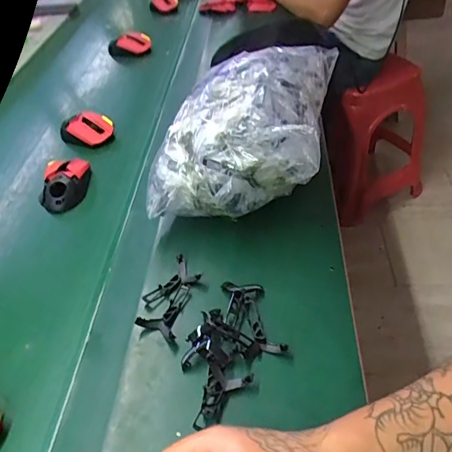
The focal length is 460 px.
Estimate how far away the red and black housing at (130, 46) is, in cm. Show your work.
Edges: (108, 45), (151, 44)
Physical span ≈ 10.4 cm
Span in pixels = √((151 − 108)² + (45 − 44)²) = 43 px
Distance = focal length × physical span / span in pixels = 460 × 10.4 / 43 = 111.3 cm
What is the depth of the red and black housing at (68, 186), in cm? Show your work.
Edges: (64, 160), (64, 212)
Physical span ≈ 8.3 cm
Span in pixels = 212 − 160 = 52 px
Distance = focal length × physical span / span in pixels = 460 × 8.3 / 52 = 73.4 cm
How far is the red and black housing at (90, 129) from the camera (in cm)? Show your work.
Edges: (60, 129), (114, 129)
Physical span ≈ 9.8 cm
Span in pixels = 114 − 60 = 54 px
Distance = focal length × physical span / span in pixels = 460 × 9.8 / 54 = 83.5 cm
